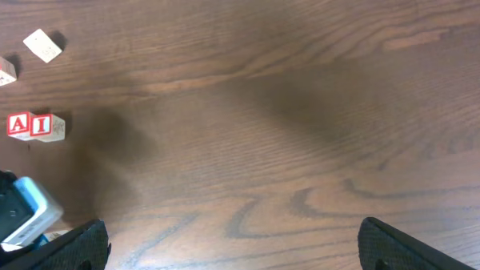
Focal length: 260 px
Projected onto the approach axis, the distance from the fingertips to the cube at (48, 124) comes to 0.26 metres.
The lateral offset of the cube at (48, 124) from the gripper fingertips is 0.25 metres left.
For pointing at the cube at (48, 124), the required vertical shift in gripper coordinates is down.
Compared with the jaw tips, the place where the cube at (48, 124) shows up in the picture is higher.
